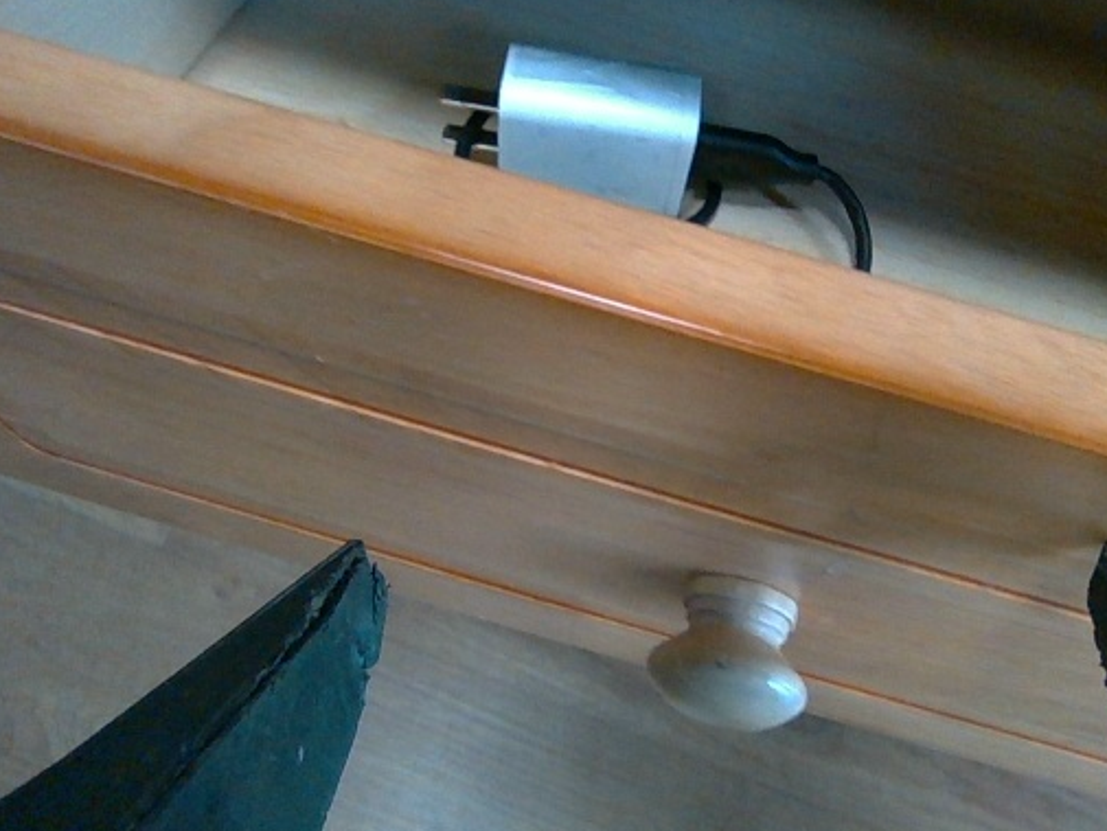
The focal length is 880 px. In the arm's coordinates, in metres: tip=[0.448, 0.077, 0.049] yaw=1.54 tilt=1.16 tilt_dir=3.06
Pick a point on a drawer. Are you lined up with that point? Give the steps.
Drawer: pixel (233, 294)
Going straight down, the gripper lands at: (670, 657)
Error right in the image ≈ -0.056 m
Error up in the image ≈ 0.021 m
Image right, in the arm's axes = (cos(yaw), sin(yaw)) = (cos(1.54), sin(1.54)) = (0.031, 1.000)
Image up, in the arm's axes = (-sin(yaw), cos(yaw)) = (-1.000, 0.031)
Move = error right × image right + error up × image up = -0.056 × (0.031, 1.000) + 0.021 × (-1.000, 0.031) = (-0.023, -0.055) m
Goal = tip + move = (0.448, 0.077) + (-0.023, -0.055) = (0.425, 0.022) m
Distance to move = √((-0.023)² + (-0.055)²) = 0.060 m
Lined up (within 0.02 m)? 0.060 ≥ 0.02, so no
